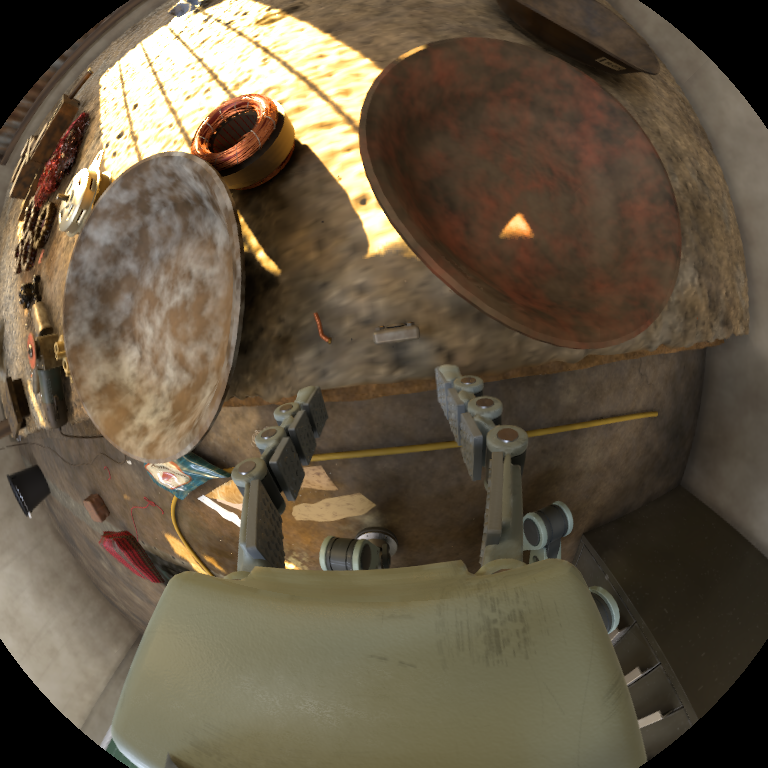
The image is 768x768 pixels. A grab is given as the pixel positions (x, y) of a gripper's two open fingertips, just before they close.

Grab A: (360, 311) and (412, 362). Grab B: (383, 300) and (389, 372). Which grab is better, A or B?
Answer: A

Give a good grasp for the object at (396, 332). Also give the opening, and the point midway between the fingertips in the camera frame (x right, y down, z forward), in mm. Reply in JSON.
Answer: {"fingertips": [[393, 313], [398, 350]], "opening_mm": 37, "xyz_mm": [12, -50, 268]}

